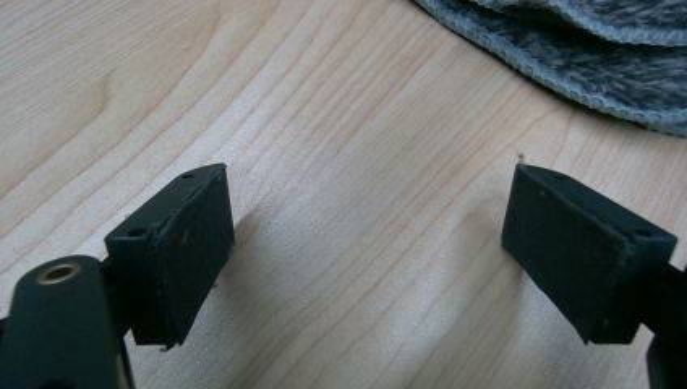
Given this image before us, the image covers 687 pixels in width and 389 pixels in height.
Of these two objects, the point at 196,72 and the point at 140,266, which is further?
the point at 196,72

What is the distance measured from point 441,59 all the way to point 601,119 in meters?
0.06

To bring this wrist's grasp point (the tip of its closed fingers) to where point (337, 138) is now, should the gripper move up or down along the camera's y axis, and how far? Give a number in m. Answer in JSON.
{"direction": "up", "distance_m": 0.021}

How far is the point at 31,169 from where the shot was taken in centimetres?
11.1

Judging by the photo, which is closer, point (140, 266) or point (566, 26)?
point (140, 266)

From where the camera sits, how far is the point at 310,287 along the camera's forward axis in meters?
0.10

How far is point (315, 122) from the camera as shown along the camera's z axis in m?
0.12

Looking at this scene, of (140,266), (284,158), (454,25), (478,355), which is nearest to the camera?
(140,266)

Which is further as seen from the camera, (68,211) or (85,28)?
(85,28)

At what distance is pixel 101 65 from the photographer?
129mm

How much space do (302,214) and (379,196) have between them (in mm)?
24

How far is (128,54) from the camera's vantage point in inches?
5.17

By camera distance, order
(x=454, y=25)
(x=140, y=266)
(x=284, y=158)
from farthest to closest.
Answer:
(x=454, y=25), (x=284, y=158), (x=140, y=266)

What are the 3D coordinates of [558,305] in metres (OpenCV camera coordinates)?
(0.044, 0.023, 0.072)

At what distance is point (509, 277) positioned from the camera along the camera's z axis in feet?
0.32

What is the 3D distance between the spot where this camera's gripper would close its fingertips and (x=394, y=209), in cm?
0.8

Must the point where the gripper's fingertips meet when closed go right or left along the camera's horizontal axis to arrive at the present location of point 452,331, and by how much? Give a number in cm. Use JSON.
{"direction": "right", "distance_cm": 1.9}

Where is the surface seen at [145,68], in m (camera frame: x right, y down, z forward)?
(-0.073, -0.046, 0.129)

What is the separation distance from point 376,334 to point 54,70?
5.73 inches

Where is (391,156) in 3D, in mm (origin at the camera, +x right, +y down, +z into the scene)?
(15, -12, 115)

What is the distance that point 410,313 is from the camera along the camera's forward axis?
0.10m

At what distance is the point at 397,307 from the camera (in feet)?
0.31

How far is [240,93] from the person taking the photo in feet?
0.41

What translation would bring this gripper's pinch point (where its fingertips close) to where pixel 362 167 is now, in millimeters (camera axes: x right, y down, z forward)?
(-4, -11, 1)

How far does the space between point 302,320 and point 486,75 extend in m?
0.11

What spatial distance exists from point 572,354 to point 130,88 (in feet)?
0.53

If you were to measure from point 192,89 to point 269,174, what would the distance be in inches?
1.79
